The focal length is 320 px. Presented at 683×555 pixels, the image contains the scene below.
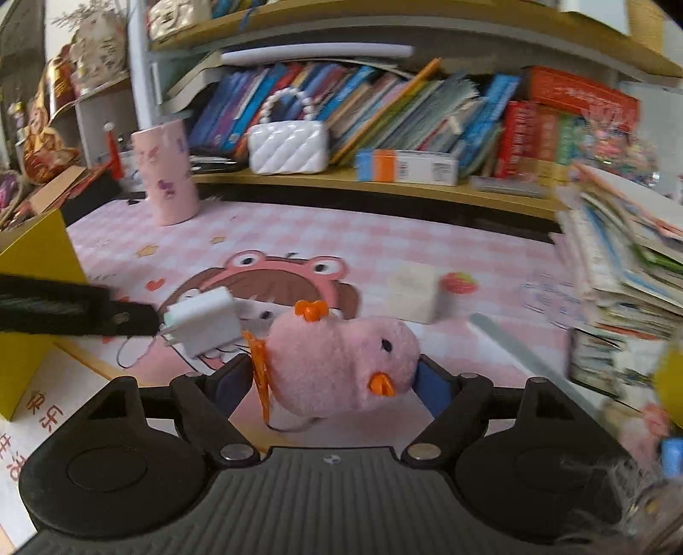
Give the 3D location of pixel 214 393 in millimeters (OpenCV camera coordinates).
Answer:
(-37, 35, 93)

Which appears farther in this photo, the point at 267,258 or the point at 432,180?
the point at 432,180

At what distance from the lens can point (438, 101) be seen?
0.421 meters

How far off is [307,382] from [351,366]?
0.018 meters

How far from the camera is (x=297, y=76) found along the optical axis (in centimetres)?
47.1

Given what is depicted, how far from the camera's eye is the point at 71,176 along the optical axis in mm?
655

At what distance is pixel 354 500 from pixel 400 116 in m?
0.522

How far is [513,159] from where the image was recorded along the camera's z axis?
1.386 ft

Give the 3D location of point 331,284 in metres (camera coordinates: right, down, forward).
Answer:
(0.001, 0.000, 0.328)

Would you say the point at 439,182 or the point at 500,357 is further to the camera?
the point at 439,182

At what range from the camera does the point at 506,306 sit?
0.284 metres

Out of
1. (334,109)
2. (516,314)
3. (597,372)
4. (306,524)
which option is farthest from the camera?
(334,109)

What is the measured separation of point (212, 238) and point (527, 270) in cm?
42.1

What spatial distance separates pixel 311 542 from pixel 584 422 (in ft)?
0.227

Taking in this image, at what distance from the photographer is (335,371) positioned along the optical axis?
0.393 feet

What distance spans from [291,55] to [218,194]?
0.975 feet

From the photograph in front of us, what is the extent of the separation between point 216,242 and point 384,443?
1.126 ft

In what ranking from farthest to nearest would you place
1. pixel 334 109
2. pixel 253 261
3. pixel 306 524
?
1. pixel 334 109
2. pixel 253 261
3. pixel 306 524

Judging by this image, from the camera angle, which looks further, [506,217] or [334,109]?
[334,109]

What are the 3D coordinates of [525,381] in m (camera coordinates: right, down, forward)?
(0.154, 0.077, 0.210)

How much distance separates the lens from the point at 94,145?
729mm

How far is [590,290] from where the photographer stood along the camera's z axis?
0.764 feet

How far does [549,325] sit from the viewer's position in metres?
0.256
